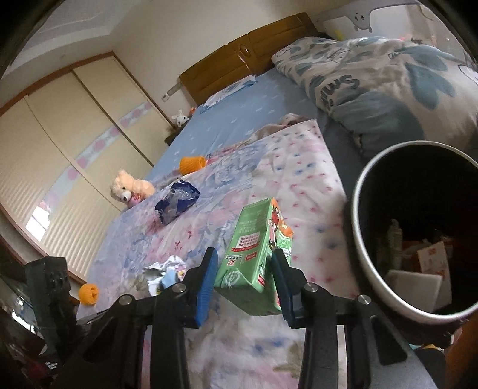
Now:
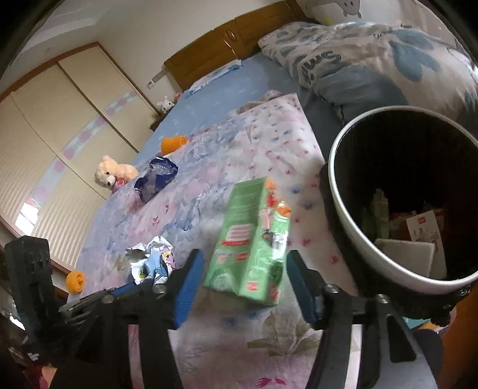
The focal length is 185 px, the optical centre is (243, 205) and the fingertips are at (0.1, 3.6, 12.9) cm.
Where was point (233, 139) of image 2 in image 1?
[256, 167]
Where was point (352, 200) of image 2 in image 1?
[369, 231]
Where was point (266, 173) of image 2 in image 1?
[291, 208]
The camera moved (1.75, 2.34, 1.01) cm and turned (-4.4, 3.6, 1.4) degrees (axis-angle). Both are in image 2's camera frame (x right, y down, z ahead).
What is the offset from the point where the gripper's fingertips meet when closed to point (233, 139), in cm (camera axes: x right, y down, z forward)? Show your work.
In image 1: (256, 167)
Lens distortion: too large to triangulate
Estimated depth ≈ 30.7 cm
Right of the camera ≈ -1.7 cm
Down from the camera ≈ -11.4 cm
Offset = (right, down, depth) − fingertips = (-1.7, -11.4, 30.7) − (0.1, 3.6, 12.9) = (-1.8, -15.0, 17.8) cm
Between the fingers? no
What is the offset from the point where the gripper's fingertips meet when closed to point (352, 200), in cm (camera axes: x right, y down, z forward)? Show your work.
In image 1: (369, 231)
Lens distortion: too large to triangulate
Estimated depth ≈ 18.1 cm
Right of the camera ≈ 12.3 cm
Down from the camera ≈ -0.6 cm
Offset = (right, down, depth) − fingertips = (12.3, -0.6, 18.1) − (0.1, 3.6, 12.9) = (12.2, -4.2, 5.2) cm
Between the fingers? no
